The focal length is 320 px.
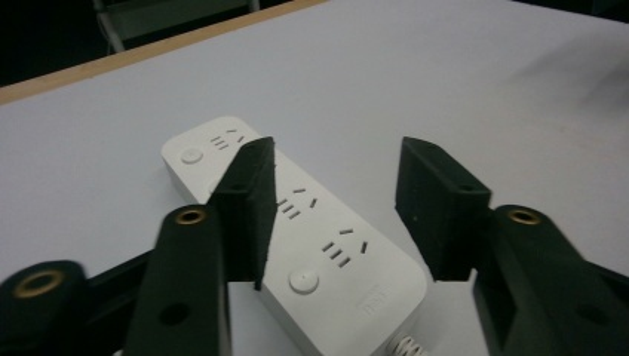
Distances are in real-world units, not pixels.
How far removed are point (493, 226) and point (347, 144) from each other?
21.4 centimetres

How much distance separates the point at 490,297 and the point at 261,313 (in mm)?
139

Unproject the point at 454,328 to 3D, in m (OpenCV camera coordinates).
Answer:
(0.076, 0.081, 0.173)

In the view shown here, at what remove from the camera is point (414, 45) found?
0.433 meters

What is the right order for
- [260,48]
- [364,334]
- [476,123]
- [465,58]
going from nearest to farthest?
[364,334]
[476,123]
[465,58]
[260,48]

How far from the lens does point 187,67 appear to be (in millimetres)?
398

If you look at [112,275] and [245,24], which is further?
[245,24]

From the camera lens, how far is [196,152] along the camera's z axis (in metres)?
0.233

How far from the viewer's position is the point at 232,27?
50.2 cm

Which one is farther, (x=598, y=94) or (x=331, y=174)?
(x=598, y=94)

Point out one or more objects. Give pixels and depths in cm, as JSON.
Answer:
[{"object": "strip", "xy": [297, 223], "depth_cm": 18.8}]

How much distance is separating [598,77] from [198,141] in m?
0.429

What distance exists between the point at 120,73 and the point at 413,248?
1.289 feet

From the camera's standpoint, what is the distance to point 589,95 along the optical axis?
33.1 centimetres

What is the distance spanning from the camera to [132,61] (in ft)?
1.436

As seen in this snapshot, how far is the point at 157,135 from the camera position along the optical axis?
11.80 inches

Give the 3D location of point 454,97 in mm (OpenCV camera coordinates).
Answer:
(147, -85, 338)

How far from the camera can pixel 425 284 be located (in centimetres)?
16.0
